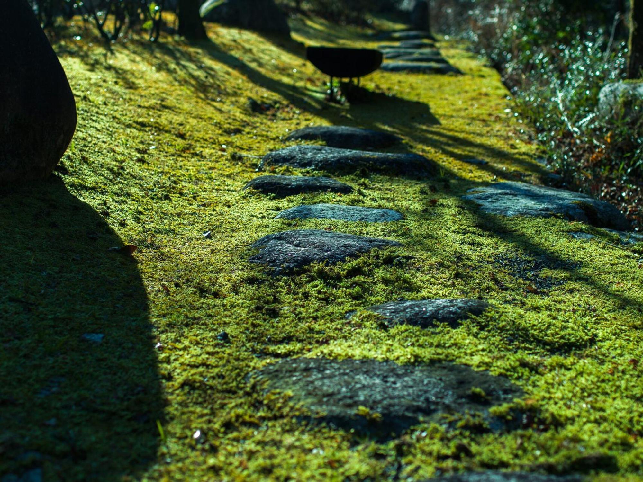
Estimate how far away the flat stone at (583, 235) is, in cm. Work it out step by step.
Edge pixels: (570, 235), (594, 235)
Physical size ≈ 16.1 cm
Size in the image = 594 − 570 = 24 px
Focal length ≈ 570 px
Distance = focal length × physical size ÷ size in the image = 570 × 16.1 ÷ 24 = 382.4 cm
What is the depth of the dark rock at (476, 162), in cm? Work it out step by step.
Edge pixels: (462, 159), (487, 163)
Physical size ≈ 26.0 cm
Size in the image = √((487 − 462)² + (163 − 159)²) = 25 px
Distance = focal length × physical size ÷ size in the image = 570 × 26.0 ÷ 25 = 592.8 cm
